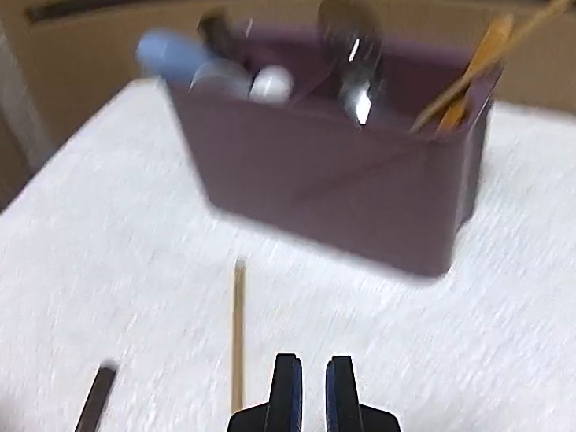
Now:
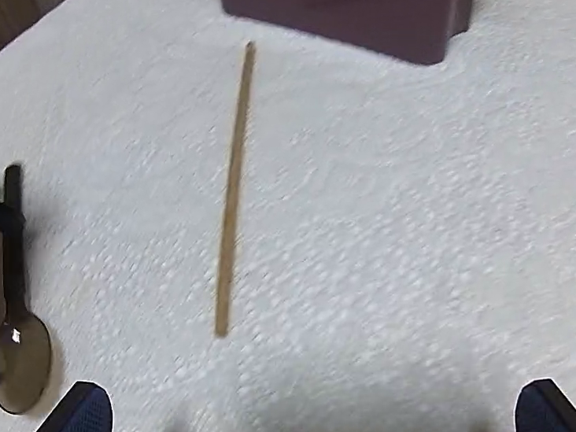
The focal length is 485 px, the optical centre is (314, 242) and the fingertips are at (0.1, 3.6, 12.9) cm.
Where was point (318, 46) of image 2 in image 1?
[312, 262]
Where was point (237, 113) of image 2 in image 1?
[233, 368]
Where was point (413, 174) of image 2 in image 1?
out of view
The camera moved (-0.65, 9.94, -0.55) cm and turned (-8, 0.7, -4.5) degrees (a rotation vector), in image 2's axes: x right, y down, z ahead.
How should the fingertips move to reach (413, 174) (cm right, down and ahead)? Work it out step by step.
In image 1: out of view, so can't triangulate
Depth ~ 22.5 cm
Right of the camera = (x - centre x) * depth / focal length = (413 - 314) * 22.5 / 485 = 4.6 cm
Down from the camera = (y - centre y) * depth / focal length = (174 - 242) * 22.5 / 485 = -3.2 cm
From the fingertips = (right, down, depth) - fingertips = (4.6, -3.2, 22.5) - (0.1, 3.6, 12.9) = (4.5, -6.8, 9.6) cm
Between the fingers? no
